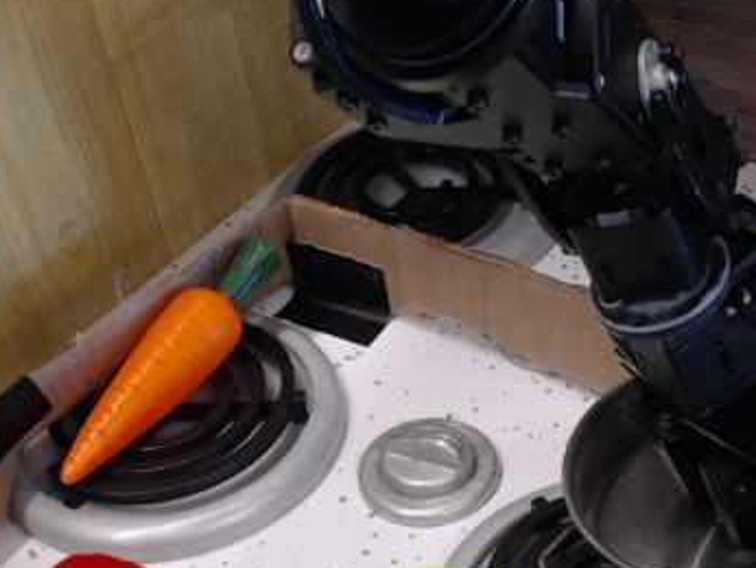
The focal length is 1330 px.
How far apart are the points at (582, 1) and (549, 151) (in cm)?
3.6
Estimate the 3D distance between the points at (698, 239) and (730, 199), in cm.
1.4
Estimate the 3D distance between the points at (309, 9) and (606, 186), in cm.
10.0
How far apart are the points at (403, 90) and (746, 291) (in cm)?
13.1
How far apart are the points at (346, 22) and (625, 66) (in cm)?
7.3
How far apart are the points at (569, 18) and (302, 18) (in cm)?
5.7
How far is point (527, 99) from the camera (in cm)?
27.3
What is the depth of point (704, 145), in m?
0.33
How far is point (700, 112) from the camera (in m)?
0.33
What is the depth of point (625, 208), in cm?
33.2
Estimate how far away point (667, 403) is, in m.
0.40
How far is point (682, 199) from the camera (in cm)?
34.0
